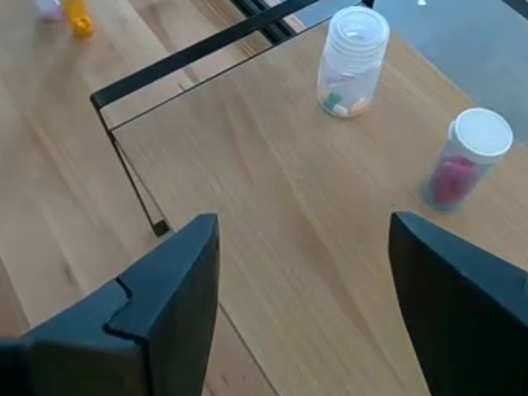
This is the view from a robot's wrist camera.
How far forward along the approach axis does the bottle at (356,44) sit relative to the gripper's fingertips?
16.7 centimetres

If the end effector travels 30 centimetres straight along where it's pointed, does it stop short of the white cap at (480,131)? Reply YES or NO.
NO

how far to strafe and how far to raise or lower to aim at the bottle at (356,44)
3.6 centimetres to the right; 1.3 centimetres up

